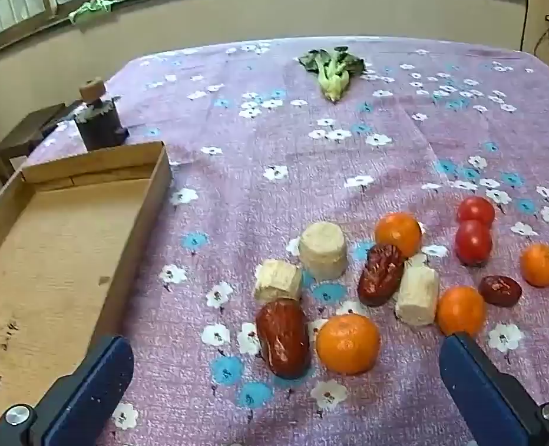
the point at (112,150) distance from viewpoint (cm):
35
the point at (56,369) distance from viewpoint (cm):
21
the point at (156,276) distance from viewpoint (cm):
27
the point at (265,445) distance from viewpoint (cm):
16
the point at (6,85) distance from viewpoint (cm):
139
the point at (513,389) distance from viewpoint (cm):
7
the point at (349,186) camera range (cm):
32
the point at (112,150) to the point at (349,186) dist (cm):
24
